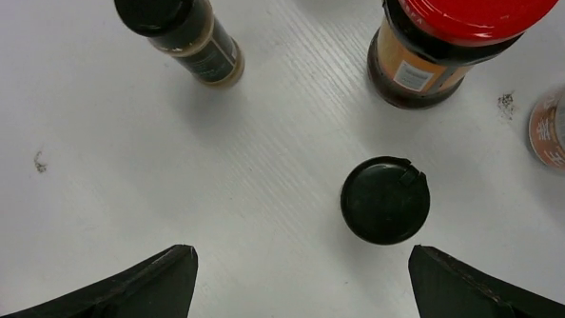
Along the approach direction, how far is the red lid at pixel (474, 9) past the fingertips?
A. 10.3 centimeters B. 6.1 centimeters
B
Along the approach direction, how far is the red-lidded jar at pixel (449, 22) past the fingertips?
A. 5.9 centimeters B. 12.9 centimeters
A
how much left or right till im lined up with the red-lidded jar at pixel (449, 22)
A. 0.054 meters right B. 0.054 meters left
A
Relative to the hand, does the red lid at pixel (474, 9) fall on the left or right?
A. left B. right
B
